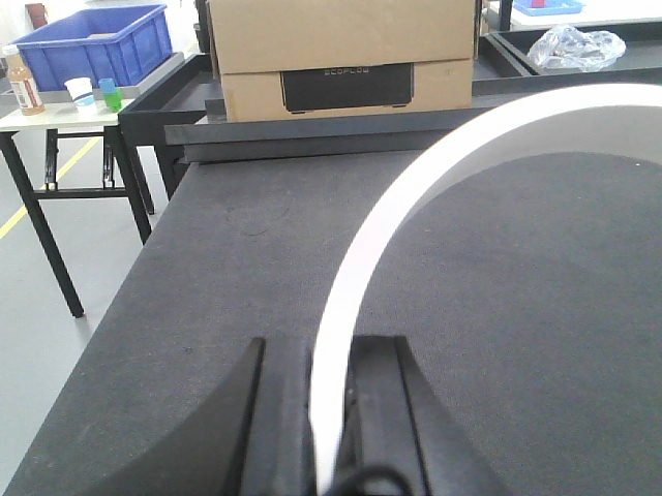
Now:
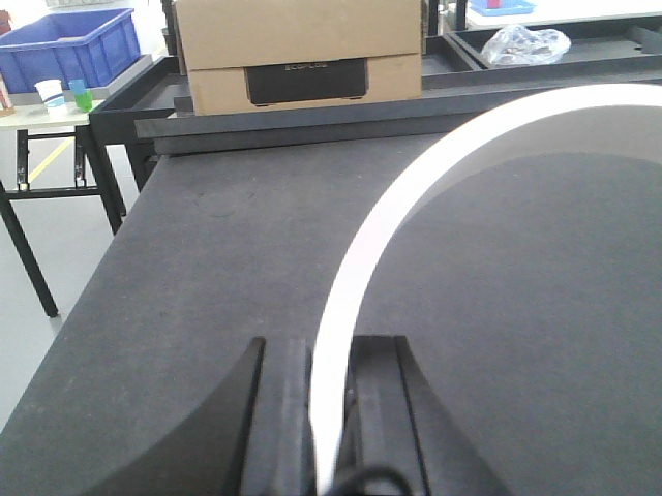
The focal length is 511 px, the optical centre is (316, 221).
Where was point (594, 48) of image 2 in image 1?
[650, 52]
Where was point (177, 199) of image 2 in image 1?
[206, 213]
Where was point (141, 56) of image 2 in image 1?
[172, 54]
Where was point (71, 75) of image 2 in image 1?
[102, 74]
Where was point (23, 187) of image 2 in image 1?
[51, 186]
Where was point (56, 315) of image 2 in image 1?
[81, 316]
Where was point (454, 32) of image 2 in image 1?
[498, 32]
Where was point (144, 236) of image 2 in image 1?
[171, 253]
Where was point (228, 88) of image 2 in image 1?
[262, 93]
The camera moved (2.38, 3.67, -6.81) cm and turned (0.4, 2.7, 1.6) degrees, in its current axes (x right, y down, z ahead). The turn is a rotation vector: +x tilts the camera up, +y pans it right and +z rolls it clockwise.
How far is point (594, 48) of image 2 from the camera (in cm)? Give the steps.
Match in image 1: (650, 52)
Lens distortion: small
Without the rotation = (650, 52) rotated by (-0.4, -2.7, -1.6) degrees = (611, 52)
Shift in x = 611 - 594 = 17 px
Pixels from centre = 611 - 316 = 295 px
Depth = (focal length · move right - pixels from centre · move ahead) / shift = (511 · 2.38 - 295 · (-6.81)) / 17 = (1216.18 - (-2008.95)) / 17 = 3225.13 / 17 = 189.7 cm
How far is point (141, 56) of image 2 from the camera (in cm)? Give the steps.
Match in image 1: (172, 54)
Lens distortion: small
Without the rotation = (172, 54) rotated by (-0.4, -2.7, -1.6) degrees = (141, 60)
Shift in y = 60 - 56 = 4 px, too small to triangulate
Depth ≈ 198.9 cm
